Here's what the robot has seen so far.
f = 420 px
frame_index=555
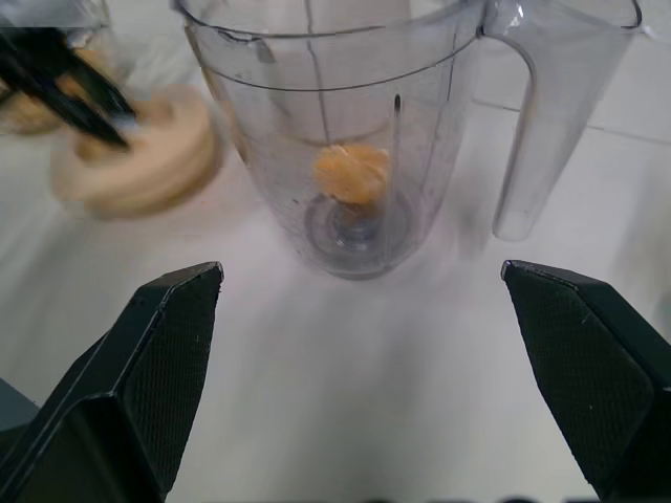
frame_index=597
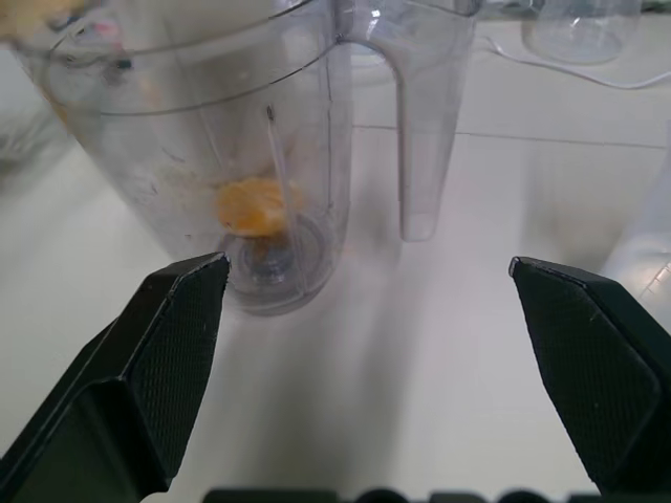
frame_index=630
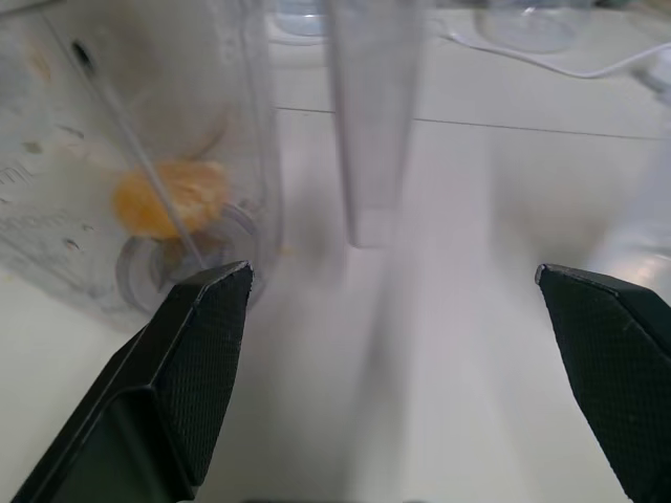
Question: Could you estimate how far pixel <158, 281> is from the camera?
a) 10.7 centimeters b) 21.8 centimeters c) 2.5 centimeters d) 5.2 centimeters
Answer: b

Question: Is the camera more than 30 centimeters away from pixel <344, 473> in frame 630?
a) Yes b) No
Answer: b

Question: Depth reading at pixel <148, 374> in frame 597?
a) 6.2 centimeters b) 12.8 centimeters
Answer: a

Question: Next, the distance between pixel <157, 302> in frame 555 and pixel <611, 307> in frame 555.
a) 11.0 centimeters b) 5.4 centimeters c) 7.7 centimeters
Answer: c

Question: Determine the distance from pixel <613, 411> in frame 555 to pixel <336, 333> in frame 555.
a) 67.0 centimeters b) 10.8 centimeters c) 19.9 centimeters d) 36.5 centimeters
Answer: c

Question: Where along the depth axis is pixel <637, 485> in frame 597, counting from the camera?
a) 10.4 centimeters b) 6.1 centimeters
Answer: b

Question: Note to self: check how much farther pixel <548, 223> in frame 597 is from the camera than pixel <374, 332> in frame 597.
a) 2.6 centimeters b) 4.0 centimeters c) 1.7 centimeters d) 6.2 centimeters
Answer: b

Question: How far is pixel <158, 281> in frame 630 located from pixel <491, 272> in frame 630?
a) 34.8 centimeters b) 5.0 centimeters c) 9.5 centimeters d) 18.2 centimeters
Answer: d

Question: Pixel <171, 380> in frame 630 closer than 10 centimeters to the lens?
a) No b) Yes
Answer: b

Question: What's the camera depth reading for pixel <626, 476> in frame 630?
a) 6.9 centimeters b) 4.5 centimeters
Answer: a

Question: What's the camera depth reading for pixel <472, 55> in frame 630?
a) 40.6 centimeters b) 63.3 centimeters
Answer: a

